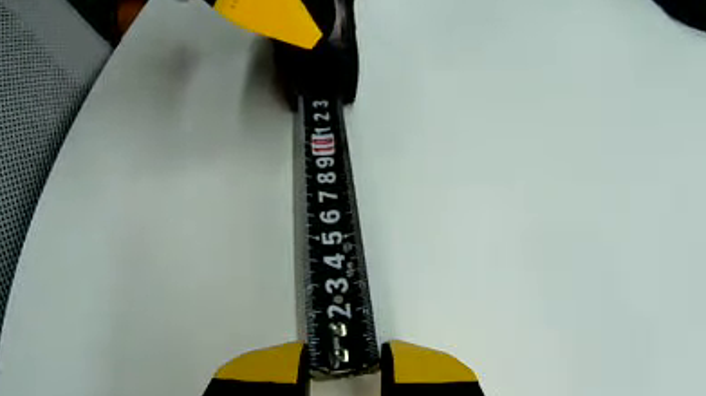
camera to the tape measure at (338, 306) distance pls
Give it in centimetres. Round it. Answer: 12 centimetres.
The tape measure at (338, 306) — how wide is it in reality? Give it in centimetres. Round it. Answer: 2 centimetres.
